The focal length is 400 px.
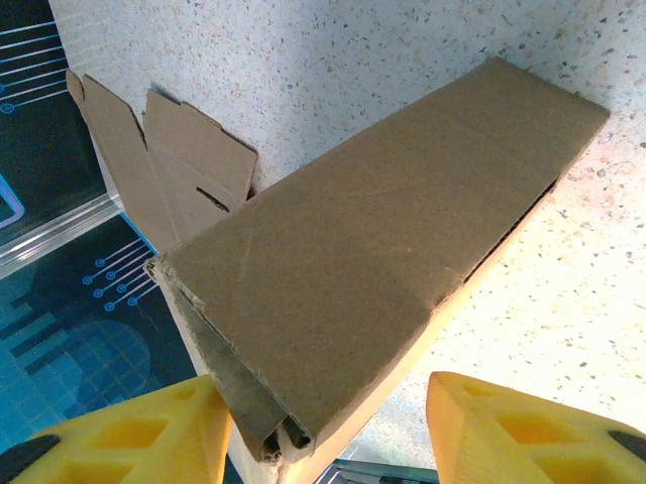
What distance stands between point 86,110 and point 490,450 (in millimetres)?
678

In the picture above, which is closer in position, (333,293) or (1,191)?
(333,293)

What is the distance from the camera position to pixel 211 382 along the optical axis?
0.08m

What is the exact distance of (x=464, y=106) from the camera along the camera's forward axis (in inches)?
5.25

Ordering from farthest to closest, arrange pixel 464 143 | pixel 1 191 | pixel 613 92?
pixel 1 191
pixel 613 92
pixel 464 143

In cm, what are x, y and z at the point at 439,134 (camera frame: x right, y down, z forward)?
(3.6, -3.5, 12.2)

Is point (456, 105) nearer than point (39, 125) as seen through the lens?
Yes

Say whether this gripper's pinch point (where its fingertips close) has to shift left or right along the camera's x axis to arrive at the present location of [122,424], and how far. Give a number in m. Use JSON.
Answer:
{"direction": "left", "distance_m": 0.038}

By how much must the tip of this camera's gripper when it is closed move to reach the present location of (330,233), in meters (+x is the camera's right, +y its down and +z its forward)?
(0.000, -0.038, 0.002)

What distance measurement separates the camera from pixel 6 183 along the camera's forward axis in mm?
650

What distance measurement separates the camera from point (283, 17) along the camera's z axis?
0.23m

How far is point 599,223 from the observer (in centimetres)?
17.2

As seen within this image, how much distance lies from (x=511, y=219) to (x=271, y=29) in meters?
0.20

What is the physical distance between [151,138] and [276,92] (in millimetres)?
213

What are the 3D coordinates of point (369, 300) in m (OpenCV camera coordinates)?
(0.010, 0.012, 0.085)

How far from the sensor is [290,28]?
0.23m

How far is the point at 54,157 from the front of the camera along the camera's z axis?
67.9cm

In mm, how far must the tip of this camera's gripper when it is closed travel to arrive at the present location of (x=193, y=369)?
776

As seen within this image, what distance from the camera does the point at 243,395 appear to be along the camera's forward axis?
73 mm

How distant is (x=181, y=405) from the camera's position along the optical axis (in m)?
0.07

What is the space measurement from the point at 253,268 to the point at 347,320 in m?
0.02

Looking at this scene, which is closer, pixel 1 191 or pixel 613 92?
pixel 613 92

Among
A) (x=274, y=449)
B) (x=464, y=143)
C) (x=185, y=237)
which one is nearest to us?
(x=274, y=449)

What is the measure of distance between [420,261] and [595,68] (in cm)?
11.4

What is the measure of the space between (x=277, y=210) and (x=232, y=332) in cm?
3.3

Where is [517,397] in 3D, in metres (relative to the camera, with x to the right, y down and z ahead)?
(0.037, 0.029, 0.075)

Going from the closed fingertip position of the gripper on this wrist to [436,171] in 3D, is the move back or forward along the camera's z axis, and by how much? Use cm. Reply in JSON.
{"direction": "forward", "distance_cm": 1.8}
